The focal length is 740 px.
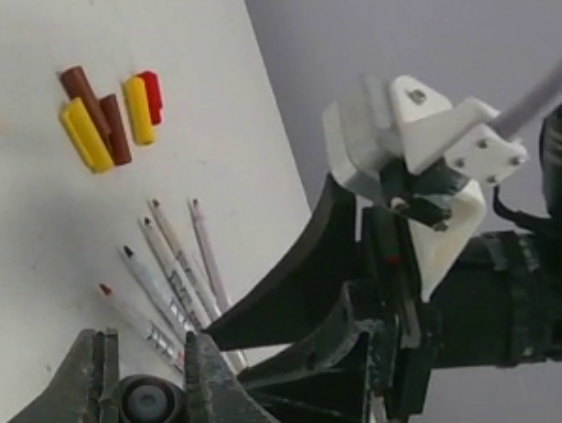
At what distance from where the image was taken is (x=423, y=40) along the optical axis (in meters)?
0.72

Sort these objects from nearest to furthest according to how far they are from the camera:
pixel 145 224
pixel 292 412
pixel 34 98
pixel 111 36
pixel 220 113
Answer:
1. pixel 292 412
2. pixel 34 98
3. pixel 145 224
4. pixel 111 36
5. pixel 220 113

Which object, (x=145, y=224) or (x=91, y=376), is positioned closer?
(x=91, y=376)

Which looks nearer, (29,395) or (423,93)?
(423,93)

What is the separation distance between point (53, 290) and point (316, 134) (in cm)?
44.6

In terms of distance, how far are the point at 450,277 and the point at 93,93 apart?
21.5 cm

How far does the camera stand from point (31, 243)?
334 millimetres

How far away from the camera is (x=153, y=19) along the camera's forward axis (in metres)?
0.53

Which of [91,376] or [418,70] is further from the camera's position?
[418,70]

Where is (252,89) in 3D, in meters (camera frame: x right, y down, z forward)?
(-0.027, -0.109, 0.677)

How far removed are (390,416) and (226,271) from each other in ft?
0.67

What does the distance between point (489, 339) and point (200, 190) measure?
0.833 ft

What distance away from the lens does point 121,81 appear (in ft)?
1.50

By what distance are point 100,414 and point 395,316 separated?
19.5cm

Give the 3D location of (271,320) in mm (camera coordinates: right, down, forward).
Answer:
(-5, 54, 366)

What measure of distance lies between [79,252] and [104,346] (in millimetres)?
250

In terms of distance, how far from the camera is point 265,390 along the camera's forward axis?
33.0 cm

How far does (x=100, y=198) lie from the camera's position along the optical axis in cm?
39.9

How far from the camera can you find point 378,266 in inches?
11.64

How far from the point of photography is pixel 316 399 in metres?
0.33

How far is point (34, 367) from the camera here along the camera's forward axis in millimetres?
311

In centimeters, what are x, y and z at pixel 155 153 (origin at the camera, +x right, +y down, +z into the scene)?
(-8.2, -3.7, 47.2)

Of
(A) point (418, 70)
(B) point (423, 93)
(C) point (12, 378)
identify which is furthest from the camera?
(A) point (418, 70)
